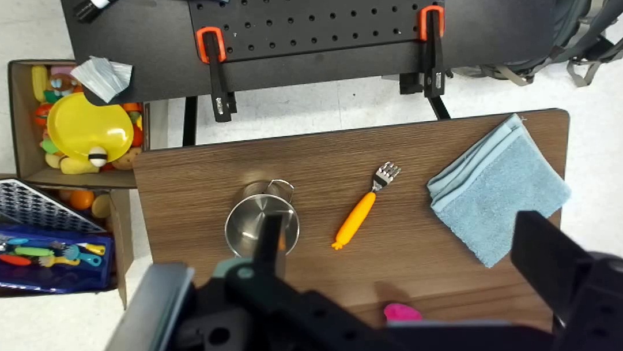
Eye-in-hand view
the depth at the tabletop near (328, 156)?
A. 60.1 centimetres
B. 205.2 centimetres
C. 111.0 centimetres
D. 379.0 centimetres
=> A. 60.1 centimetres
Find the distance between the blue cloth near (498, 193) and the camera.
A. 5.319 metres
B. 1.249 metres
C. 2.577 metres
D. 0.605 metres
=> D. 0.605 metres
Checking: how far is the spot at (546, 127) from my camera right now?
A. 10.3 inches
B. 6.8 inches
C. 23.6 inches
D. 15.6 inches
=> C. 23.6 inches
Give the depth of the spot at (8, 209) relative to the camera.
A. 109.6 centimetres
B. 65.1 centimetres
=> A. 109.6 centimetres
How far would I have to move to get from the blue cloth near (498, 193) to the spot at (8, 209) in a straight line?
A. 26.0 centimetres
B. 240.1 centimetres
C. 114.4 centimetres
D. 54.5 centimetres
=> C. 114.4 centimetres
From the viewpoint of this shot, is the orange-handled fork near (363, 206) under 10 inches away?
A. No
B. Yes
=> A. No
